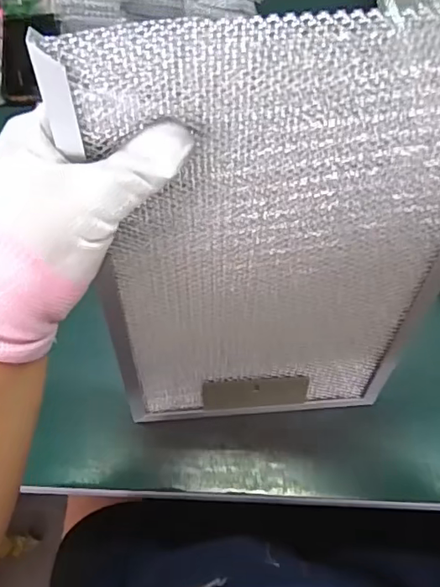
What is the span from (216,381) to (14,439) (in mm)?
190

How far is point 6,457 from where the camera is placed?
0.262 metres

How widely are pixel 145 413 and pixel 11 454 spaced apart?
0.621 ft

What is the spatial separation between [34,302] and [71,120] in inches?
3.05

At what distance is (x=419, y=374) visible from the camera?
1.756 feet

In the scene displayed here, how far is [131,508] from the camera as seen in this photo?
1.791 feet

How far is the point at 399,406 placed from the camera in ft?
1.789

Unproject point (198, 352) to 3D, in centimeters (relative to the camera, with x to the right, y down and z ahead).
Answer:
(-1.7, 4.4, 39.1)

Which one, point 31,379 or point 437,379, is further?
point 437,379

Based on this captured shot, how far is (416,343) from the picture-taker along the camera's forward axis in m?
0.535

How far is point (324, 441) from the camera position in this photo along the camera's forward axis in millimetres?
572

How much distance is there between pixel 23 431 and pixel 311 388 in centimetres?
25.1

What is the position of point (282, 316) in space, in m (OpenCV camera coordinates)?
(0.040, 0.015, 0.358)

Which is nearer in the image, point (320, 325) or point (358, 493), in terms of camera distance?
point (320, 325)

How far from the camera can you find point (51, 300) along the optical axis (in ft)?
0.759

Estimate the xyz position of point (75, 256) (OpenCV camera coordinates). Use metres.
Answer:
(-0.061, -0.015, 0.219)

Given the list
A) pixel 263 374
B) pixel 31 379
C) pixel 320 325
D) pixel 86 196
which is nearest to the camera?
pixel 86 196

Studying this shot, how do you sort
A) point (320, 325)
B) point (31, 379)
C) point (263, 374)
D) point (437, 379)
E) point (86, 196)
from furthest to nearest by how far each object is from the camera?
point (437, 379) → point (263, 374) → point (320, 325) → point (31, 379) → point (86, 196)

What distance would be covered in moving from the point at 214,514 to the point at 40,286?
39.1 centimetres

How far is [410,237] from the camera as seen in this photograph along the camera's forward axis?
0.992 ft

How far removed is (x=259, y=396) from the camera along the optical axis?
44.9 cm
